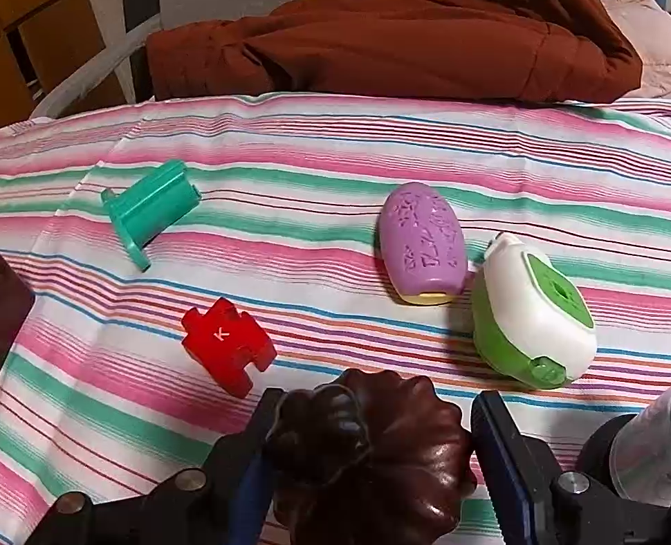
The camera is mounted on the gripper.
(1) Say the depth of the spot at pixel 600,326.
Solution: I'd estimate 18.1 cm.
(2) Tell me the distance from the viewpoint to the spot at pixel 79,297.
Solution: The spot at pixel 79,297 sits about 23.8 cm away.
(3) How far does the spot at pixel 314,362 lie from the point of view of this shot?
Solution: The camera is 18.9 cm from the spot at pixel 314,362.
(4) What depth does the camera see the spot at pixel 384,332 at?
Solution: I'd estimate 19.6 cm.
(5) The spot at pixel 146,268 or the spot at pixel 582,302: which one is farther away from the camera?
Solution: The more distant is the spot at pixel 146,268.
(6) Estimate the camera's range to the spot at pixel 375,486.
Solution: 8.7 cm.
